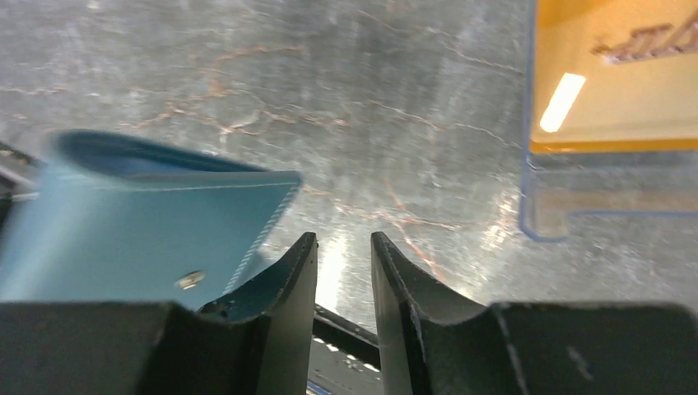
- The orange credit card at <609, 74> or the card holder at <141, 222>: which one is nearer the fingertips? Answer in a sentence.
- The card holder is the closer one.
